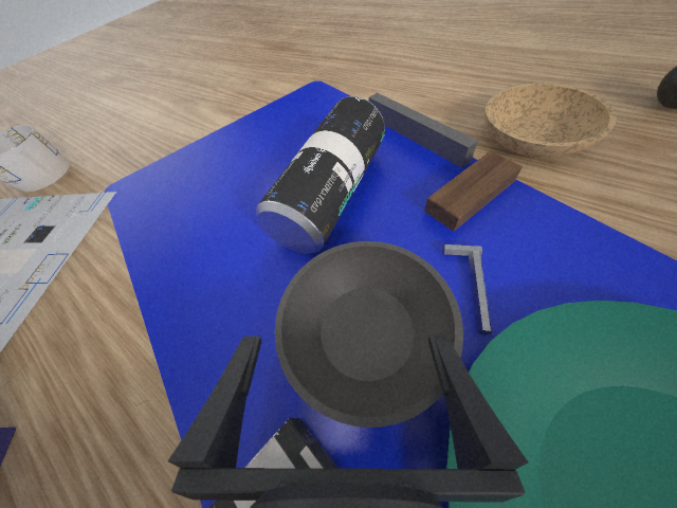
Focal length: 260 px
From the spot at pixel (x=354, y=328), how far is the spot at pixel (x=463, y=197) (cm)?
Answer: 12.3 cm
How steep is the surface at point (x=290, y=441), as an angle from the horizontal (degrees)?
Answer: 0 deg
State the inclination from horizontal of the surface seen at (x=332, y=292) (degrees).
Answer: 49 deg
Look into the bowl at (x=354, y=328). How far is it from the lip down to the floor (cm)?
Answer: 2.5 cm
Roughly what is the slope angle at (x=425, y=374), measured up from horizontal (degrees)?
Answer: 55 deg
